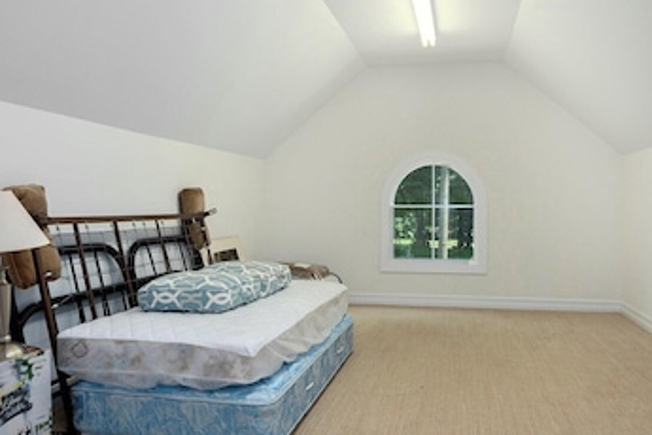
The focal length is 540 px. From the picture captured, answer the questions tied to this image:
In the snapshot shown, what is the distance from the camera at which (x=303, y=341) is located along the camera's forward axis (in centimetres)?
318

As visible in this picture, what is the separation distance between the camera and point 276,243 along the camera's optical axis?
675 centimetres

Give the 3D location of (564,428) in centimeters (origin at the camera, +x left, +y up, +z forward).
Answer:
(-127, -113, 288)

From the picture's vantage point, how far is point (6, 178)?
9.58 ft

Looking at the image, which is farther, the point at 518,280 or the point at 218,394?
the point at 518,280

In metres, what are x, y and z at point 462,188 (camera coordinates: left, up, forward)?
(-1.61, 0.34, 6.33)

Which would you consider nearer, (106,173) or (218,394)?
(218,394)

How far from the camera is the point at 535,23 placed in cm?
449

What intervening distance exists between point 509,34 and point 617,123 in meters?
1.34

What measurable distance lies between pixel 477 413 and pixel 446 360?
1.06 metres

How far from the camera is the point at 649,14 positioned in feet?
10.4

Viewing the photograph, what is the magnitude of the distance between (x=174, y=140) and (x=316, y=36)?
1543mm

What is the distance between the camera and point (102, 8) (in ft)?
9.38

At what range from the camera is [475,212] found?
20.4 ft

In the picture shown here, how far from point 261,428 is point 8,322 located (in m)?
1.32

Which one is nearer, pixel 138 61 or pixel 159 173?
pixel 138 61

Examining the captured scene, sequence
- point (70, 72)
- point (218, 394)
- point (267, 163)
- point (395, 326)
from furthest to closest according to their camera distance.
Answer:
point (267, 163), point (395, 326), point (70, 72), point (218, 394)

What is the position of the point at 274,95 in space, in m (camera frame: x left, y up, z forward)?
(0.49, 1.19, 5.29)

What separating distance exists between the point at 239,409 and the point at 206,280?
0.93m

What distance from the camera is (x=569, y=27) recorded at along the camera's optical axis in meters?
4.09

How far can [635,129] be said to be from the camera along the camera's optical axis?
16.1 feet

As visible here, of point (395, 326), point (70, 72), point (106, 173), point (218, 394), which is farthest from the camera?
point (395, 326)

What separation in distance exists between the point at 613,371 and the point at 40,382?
11.9 feet
